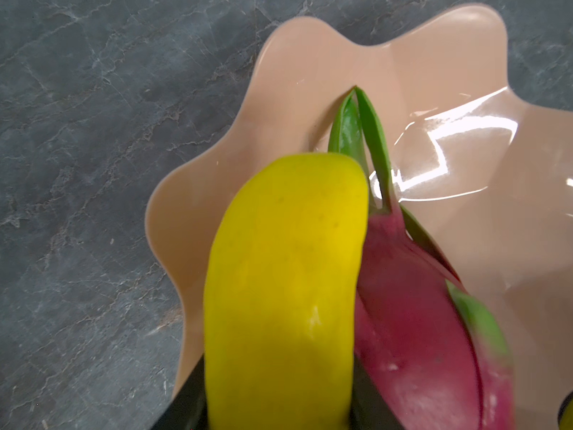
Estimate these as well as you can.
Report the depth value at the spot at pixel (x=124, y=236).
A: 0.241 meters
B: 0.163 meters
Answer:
B
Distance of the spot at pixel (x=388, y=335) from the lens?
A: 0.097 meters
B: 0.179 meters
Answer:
A
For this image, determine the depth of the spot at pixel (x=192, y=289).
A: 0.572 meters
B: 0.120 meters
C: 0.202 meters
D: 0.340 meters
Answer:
B
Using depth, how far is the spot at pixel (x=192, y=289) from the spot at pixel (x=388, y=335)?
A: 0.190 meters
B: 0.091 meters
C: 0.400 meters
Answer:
B
